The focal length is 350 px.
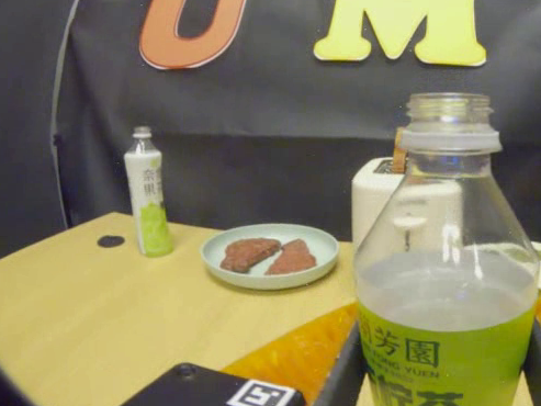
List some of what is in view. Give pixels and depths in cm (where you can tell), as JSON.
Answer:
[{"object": "plate", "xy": [270, 272], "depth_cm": 44.5}, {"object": "small white-and-green bottle", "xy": [147, 195], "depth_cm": 51.3}, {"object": "orange mat", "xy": [286, 360], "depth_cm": 11.0}, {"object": "white appliance", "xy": [376, 195], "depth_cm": 32.5}, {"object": "wooden table", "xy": [78, 322]}, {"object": "clear uncapped bottle", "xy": [446, 278]}]

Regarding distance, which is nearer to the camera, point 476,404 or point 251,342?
point 476,404

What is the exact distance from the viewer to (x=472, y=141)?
8.8 cm

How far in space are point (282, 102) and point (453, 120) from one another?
585 mm

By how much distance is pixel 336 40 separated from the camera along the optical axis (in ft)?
1.966

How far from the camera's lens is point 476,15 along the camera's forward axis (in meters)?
0.500

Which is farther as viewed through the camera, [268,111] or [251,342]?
[268,111]

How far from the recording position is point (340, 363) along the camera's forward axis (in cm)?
10.4

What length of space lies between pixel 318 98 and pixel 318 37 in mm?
139

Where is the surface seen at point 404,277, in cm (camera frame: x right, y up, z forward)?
(3.7, -2.5, 9.5)

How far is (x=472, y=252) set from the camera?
0.286 ft

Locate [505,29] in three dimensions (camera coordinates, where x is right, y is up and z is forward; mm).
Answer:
(412, 387, 483)

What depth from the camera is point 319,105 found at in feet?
2.048

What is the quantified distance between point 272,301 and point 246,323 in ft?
0.183

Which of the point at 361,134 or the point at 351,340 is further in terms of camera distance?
the point at 361,134

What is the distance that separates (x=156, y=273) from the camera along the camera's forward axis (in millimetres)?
484

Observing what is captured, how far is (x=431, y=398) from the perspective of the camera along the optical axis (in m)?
0.091

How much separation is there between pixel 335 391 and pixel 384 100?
0.595m
